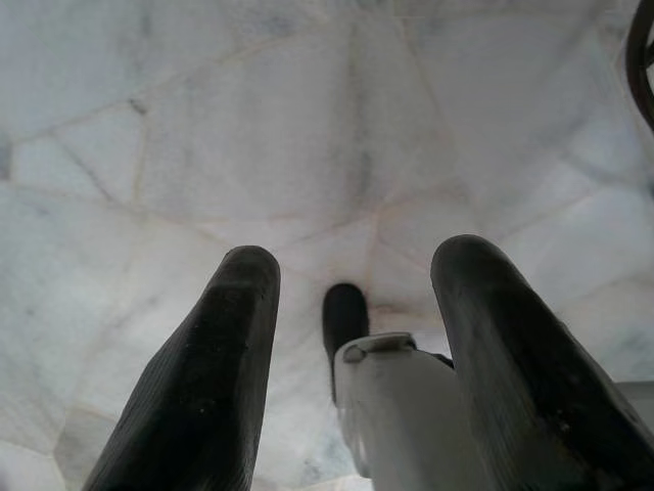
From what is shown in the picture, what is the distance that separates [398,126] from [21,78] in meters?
0.58

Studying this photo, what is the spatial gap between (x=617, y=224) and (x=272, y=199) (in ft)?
1.78

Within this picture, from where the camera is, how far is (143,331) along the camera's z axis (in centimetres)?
63.4

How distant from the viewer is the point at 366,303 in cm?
63.5

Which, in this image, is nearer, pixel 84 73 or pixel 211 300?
pixel 211 300

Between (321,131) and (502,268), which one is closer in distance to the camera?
(502,268)

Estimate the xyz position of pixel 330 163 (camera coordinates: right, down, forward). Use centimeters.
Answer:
(0.0, -12.5, 63.4)

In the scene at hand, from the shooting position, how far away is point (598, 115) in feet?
2.11

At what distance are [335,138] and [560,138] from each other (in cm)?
35.1

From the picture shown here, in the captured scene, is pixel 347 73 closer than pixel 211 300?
No

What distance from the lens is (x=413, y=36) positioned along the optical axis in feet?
2.09

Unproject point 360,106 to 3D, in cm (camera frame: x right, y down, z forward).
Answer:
(4.6, -21.1, 63.5)

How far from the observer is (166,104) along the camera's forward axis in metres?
0.63

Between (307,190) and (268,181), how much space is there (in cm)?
6.1

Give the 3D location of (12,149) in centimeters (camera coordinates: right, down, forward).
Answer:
(-48.7, -14.6, 63.2)

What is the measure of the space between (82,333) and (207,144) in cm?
34.9

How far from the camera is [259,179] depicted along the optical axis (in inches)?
24.93

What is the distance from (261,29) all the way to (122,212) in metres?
0.35

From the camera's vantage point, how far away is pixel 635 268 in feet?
2.13

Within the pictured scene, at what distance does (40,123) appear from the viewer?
0.63 meters

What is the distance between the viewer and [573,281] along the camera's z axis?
647mm
